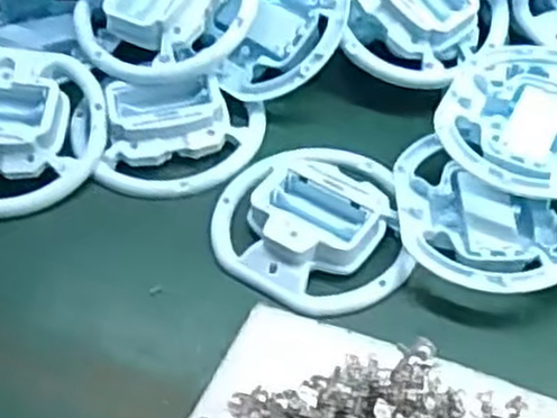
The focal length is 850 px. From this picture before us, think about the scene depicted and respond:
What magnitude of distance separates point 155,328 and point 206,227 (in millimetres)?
62

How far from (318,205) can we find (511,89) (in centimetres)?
12.3

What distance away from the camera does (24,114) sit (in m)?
0.467

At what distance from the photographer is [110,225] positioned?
449 millimetres

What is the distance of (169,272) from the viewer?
16.66 inches

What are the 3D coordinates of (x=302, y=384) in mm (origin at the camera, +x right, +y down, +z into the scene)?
(11, 74, 354)

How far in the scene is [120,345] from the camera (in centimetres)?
39.5

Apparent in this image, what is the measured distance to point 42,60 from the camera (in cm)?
48.4

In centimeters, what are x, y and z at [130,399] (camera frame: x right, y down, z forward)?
(-6.3, 8.3, 37.2)

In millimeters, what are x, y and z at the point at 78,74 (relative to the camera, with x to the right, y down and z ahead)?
(-109, -73, 489)

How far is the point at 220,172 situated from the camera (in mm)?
463

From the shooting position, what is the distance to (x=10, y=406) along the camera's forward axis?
378 mm

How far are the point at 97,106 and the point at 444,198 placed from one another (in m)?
0.194

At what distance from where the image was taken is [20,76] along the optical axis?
471mm

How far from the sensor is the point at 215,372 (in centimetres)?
37.3
